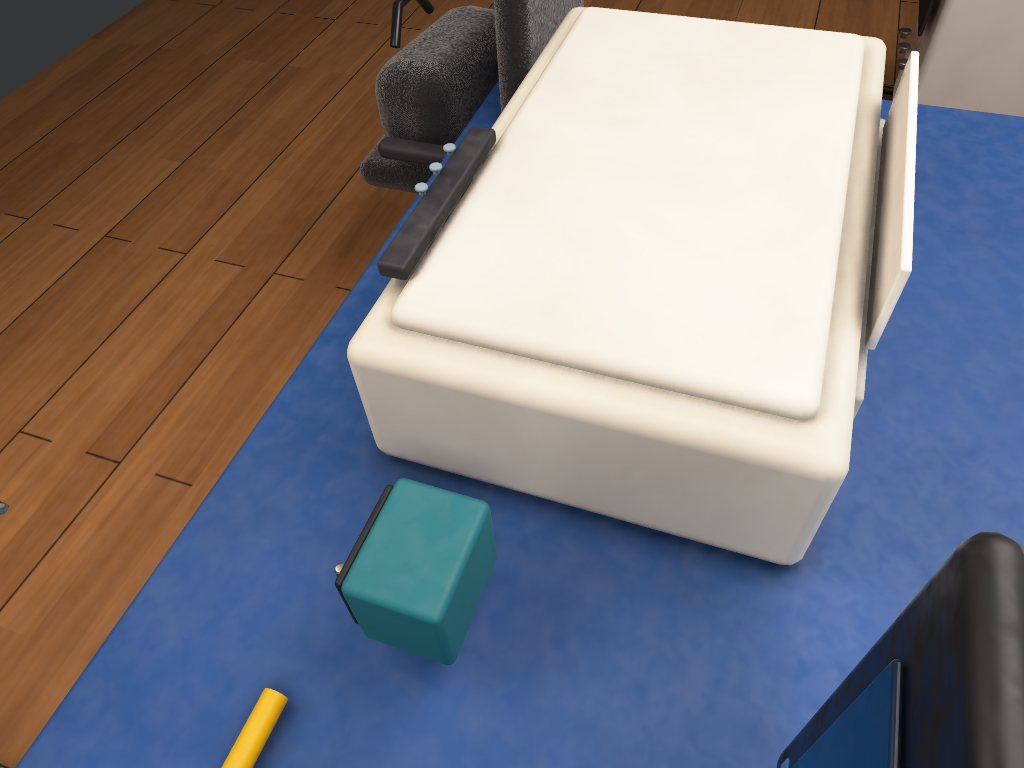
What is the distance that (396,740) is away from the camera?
1010mm

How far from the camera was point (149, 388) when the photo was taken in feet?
7.988

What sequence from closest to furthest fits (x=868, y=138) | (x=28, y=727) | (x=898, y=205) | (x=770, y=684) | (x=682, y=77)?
(x=770, y=684) → (x=898, y=205) → (x=868, y=138) → (x=682, y=77) → (x=28, y=727)

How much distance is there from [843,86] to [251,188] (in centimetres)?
242.5

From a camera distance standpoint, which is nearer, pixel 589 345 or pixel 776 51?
pixel 589 345

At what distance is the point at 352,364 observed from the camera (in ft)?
3.665

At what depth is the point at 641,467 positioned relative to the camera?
105.5 centimetres

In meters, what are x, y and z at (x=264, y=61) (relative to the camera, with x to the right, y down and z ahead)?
(-1.267, -1.650, 3.831)

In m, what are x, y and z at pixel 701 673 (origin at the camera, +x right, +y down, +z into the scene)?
(0.265, 0.404, 1.046)

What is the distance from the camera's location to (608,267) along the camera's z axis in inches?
44.67

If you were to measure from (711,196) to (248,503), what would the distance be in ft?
3.041

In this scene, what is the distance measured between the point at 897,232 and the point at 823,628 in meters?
0.580

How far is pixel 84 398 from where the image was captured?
2.422m

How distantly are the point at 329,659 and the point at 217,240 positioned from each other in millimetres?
2241

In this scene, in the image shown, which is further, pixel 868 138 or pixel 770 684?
pixel 868 138

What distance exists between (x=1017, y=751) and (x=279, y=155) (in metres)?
3.364

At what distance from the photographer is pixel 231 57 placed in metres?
3.878

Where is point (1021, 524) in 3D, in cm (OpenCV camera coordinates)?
(79.3, 21.9, 116.5)

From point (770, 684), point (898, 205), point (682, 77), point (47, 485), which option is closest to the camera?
point (770, 684)

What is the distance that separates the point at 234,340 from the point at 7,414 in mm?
729

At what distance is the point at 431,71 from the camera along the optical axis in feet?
6.672

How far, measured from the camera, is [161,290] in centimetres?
274.0

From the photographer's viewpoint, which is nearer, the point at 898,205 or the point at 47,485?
the point at 898,205
